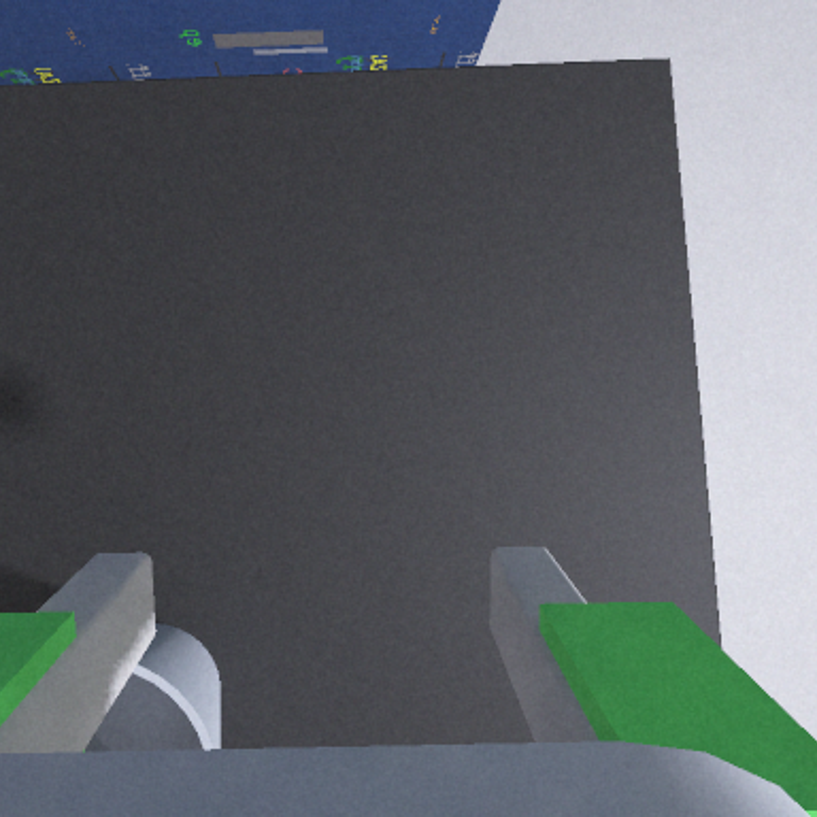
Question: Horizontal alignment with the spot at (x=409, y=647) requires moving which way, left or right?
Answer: That's right.

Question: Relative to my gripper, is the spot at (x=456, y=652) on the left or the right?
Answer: Should be right.

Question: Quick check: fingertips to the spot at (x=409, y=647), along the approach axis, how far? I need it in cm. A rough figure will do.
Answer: 14 centimetres more.

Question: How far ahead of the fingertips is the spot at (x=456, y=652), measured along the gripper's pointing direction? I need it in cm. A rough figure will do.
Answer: The spot at (x=456, y=652) is 14 centimetres ahead.

